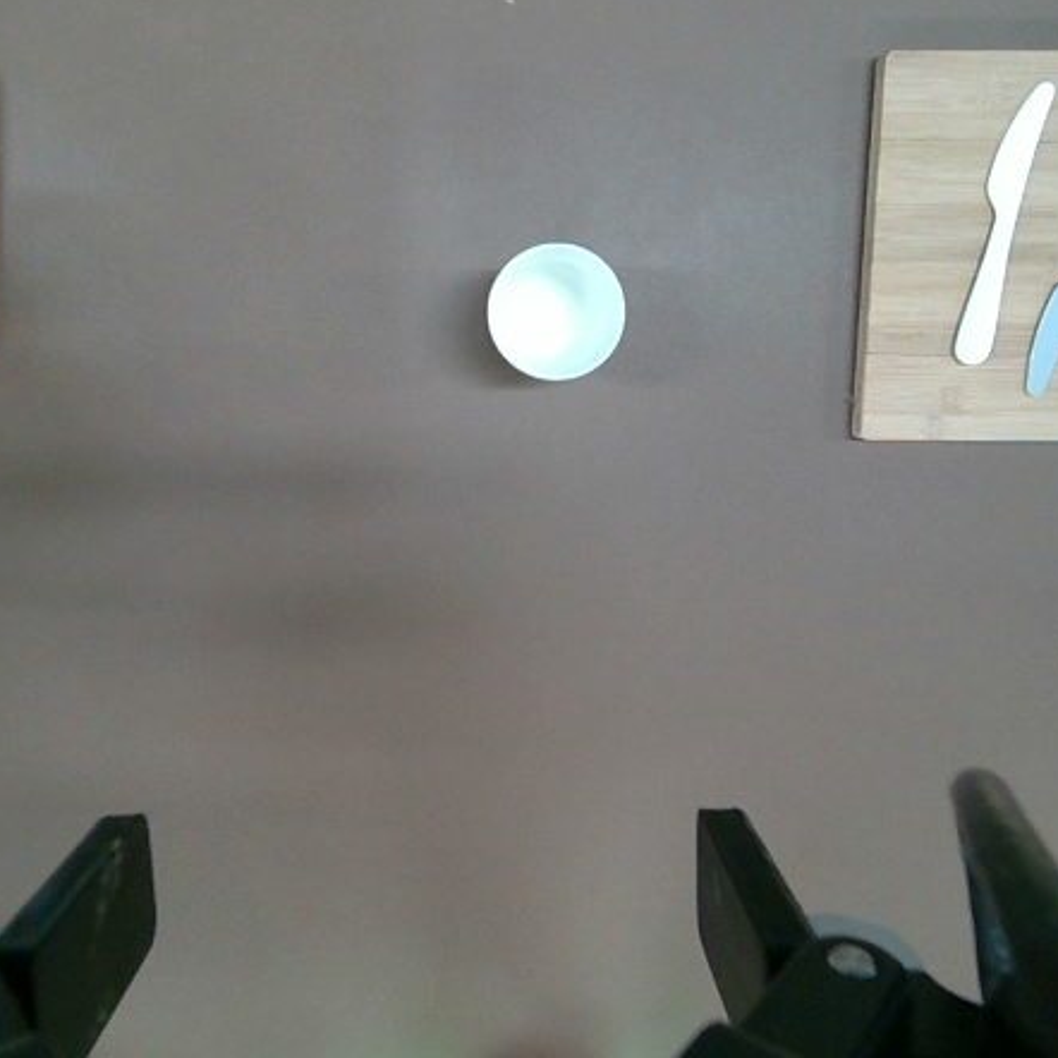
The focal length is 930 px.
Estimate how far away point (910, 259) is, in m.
0.578
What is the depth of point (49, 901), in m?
0.121
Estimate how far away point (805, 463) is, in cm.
61.2
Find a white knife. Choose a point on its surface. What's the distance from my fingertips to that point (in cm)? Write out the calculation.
Where the fingertips would meet: pixel (423, 824), depth ~ 16.4 cm
White knife: pixel (1018, 147), depth ~ 56.5 cm
Forward = object depth - fingertip depth = 56.5 - 16.4 = 40.1 cm
Right of the fingertips ~ 34.0 cm
Down from the fingertips ~ -26.9 cm
Straight-line distance = sqrt(forward**2 + right**2 + down**2) = sqrt(40.1**2 + 34.0**2 + (-26.9)**2) = 59.1 cm
